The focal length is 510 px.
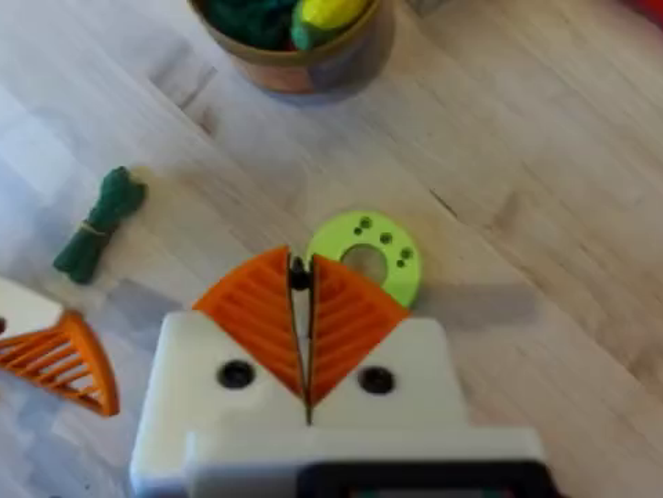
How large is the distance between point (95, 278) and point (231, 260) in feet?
0.372

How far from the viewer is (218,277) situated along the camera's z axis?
1.326 feet

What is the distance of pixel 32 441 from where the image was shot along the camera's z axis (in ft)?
1.303

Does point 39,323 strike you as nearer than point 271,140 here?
Yes

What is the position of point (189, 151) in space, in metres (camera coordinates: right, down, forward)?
(-0.117, -0.081, 0.410)

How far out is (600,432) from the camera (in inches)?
15.65

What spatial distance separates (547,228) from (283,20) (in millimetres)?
253

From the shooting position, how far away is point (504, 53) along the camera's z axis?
0.414 m

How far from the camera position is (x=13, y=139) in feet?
1.348

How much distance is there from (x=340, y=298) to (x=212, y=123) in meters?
0.288

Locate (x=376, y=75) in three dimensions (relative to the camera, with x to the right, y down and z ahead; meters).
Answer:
(0.036, -0.142, 0.414)

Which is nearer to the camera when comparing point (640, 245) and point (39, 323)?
point (39, 323)

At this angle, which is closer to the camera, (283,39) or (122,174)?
(283,39)

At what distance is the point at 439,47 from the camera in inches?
16.33

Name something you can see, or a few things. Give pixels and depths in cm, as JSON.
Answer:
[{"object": "wooden table", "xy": [568, 208], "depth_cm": 40.7}, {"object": "small brown-orange round bucket", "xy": [305, 62], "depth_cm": 32.8}]

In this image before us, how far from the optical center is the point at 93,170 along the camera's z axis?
1.343ft

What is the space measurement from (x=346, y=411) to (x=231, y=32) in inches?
11.31

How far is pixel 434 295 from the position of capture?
15.88 inches
